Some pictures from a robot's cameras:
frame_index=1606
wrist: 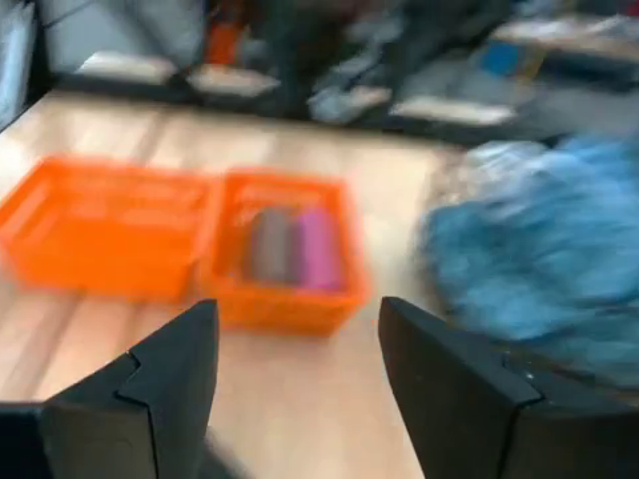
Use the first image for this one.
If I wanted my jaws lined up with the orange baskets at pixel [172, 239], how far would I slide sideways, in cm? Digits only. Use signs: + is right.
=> -8.8
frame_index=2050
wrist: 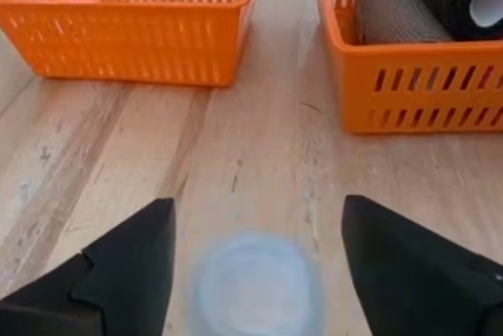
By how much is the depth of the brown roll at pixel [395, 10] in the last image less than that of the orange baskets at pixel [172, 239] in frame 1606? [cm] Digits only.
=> 16.7
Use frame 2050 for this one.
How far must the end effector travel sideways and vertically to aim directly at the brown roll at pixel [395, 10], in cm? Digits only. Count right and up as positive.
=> 8.2, 3.7
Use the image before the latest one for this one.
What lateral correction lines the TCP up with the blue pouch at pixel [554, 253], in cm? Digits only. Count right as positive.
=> 22.9
